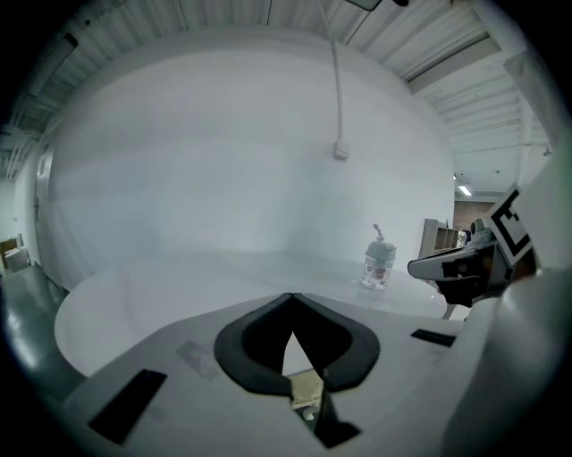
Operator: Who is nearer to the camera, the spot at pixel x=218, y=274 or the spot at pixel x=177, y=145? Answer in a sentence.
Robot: Of the spot at pixel x=177, y=145 and the spot at pixel x=218, y=274, the one nearer the lens is the spot at pixel x=218, y=274.
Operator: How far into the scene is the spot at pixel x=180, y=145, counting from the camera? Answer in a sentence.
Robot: Along the camera's viewing axis, the spot at pixel x=180, y=145 is 47.3 cm out.
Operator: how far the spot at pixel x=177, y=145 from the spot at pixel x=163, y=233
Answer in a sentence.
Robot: The spot at pixel x=177, y=145 and the spot at pixel x=163, y=233 are 43.1 cm apart.
